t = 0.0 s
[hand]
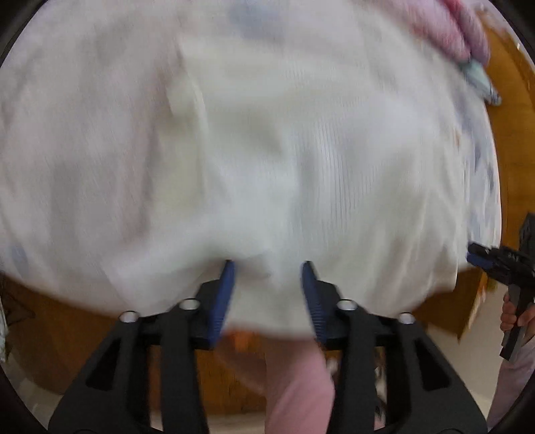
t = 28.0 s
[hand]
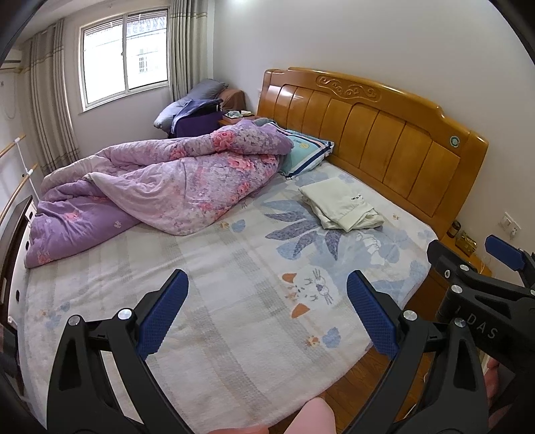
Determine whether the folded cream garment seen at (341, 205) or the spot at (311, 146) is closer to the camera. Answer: The folded cream garment seen at (341, 205).
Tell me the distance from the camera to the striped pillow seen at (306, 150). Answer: About 1233 mm.
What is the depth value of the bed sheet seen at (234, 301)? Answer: About 599 mm.
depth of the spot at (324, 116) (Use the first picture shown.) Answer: About 157 mm.
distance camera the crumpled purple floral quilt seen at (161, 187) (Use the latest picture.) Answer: About 841 mm.
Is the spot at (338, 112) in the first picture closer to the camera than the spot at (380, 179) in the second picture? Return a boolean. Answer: True
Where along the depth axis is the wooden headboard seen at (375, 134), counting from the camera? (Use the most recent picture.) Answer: About 1004 mm.
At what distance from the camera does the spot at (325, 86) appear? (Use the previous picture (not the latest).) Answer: About 160 mm.
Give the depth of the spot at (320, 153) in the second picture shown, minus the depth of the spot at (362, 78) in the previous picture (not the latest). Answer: 1068 mm.
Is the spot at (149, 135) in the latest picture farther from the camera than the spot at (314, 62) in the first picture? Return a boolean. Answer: True
